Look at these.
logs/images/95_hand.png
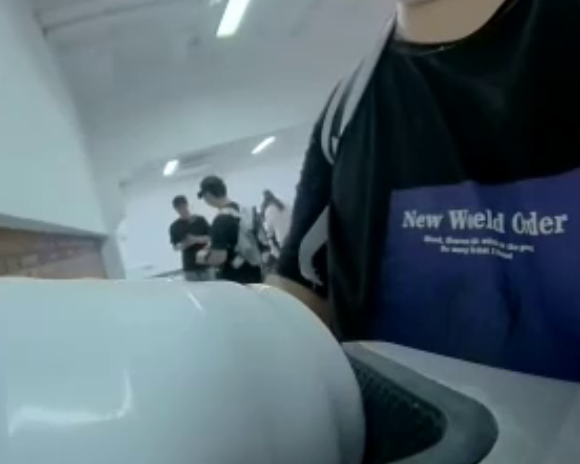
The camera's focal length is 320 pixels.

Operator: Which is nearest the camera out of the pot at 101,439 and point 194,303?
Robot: The pot at 101,439 is the nearer one.
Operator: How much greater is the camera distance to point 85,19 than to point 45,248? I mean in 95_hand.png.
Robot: About 16.3 inches.
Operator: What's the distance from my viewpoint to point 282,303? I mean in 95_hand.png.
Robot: It's about 3.1 inches away.
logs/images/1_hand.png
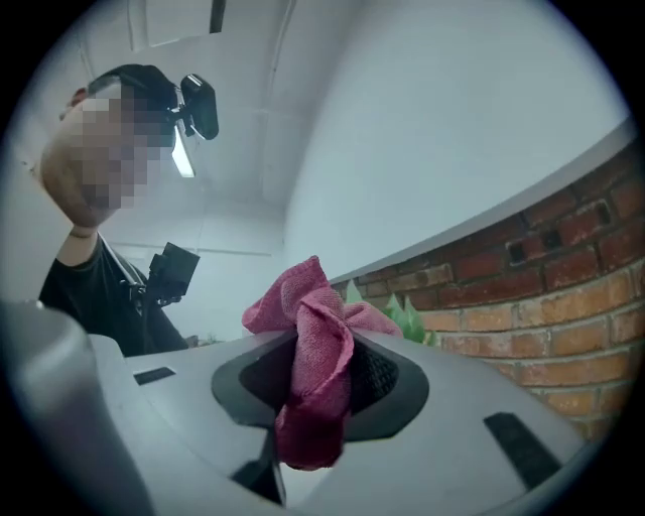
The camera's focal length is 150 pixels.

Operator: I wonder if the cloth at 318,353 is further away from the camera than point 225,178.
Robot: no
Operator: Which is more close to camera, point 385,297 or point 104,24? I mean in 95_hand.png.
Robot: Point 385,297, by the look of it.
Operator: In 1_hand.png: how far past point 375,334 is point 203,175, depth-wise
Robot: That's about 74.5 inches.
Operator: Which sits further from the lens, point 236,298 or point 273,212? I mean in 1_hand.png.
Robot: The farther one is point 273,212.
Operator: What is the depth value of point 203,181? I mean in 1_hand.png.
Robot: 81.6 inches from the camera.
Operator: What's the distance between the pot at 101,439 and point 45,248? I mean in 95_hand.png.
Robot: About 57.9 inches, straight-line.
